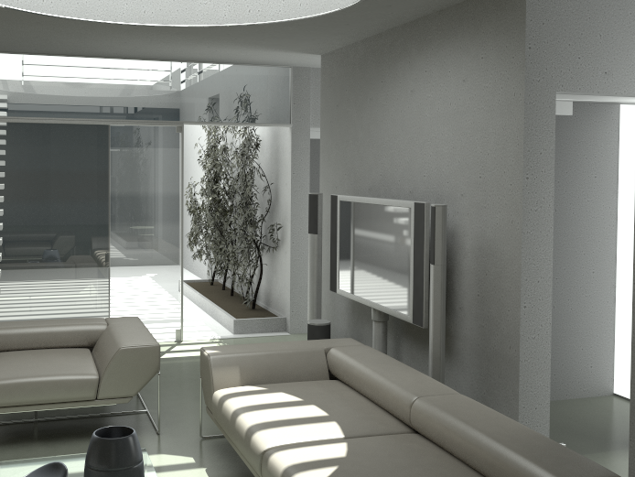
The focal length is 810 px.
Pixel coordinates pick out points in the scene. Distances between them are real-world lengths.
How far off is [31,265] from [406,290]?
3783 millimetres

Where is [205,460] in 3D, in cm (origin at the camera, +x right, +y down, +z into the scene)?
(-64, 126, 469)

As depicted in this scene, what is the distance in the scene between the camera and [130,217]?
7.58 meters

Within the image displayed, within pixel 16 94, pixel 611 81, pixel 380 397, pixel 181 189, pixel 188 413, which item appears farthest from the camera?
pixel 181 189

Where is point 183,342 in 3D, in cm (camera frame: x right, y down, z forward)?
(-128, 100, 778)

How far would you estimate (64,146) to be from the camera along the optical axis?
7.32 meters

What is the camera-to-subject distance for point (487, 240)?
4.77 meters

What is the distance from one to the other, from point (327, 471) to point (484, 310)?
1804 mm

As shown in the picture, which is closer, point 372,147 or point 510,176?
point 510,176

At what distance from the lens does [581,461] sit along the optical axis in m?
3.11

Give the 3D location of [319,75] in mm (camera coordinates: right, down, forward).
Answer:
(23, -1656, 8186)

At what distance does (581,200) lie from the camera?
4.77 metres

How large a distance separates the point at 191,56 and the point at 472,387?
4085 millimetres

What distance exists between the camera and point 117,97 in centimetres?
749

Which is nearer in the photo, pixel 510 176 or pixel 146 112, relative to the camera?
pixel 510 176

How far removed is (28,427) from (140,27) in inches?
114

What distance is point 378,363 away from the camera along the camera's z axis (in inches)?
180

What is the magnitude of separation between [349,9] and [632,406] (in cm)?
293

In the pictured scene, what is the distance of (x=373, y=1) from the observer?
4.94 meters

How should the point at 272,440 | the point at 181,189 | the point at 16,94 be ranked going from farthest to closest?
the point at 181,189 → the point at 16,94 → the point at 272,440

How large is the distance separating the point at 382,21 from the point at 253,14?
2.98 ft

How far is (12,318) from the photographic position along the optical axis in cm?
730

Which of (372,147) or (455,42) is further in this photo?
(372,147)
